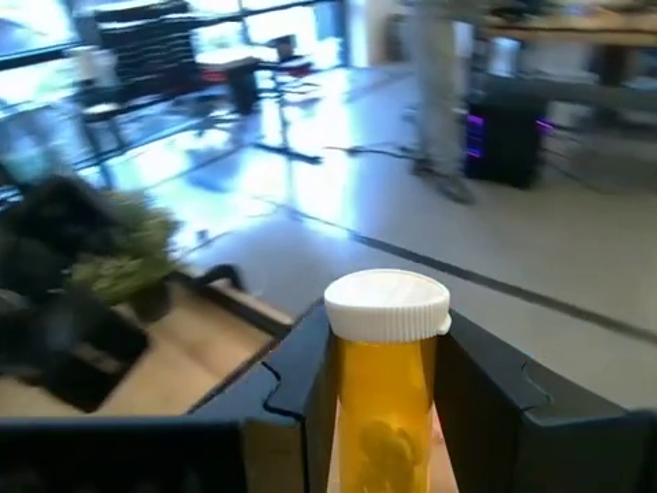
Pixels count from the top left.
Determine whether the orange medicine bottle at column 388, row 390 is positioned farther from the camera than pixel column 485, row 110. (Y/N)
N

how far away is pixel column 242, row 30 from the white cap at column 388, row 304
4.39 meters

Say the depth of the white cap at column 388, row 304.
0.09 meters

